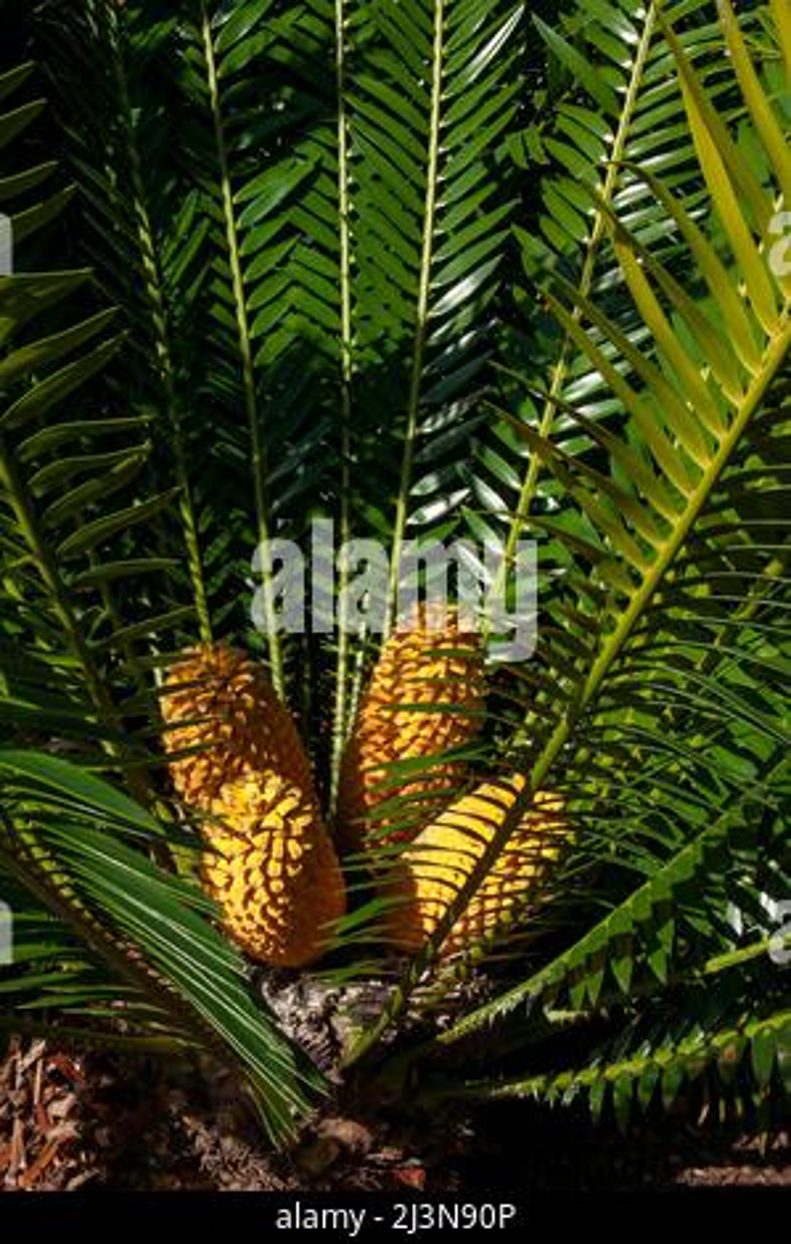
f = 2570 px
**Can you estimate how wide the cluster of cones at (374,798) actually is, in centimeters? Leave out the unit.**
53

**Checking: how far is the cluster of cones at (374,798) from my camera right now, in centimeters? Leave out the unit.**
357

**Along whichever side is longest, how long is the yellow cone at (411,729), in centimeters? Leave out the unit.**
35

